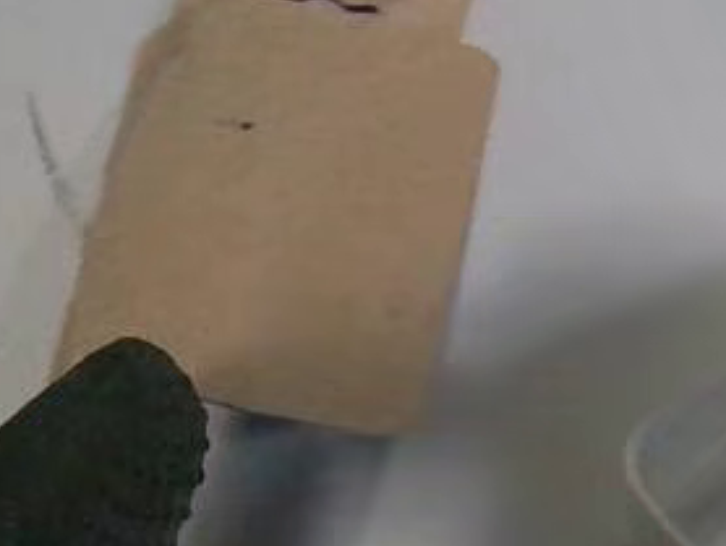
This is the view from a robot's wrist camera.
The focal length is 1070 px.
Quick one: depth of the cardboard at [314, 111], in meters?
0.180 m
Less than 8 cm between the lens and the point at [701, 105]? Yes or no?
no
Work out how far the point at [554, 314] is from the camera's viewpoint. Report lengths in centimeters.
15.3 cm
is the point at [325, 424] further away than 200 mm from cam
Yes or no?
no
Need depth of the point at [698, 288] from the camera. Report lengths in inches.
6.0 in
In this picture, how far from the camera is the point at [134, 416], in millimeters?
89 mm
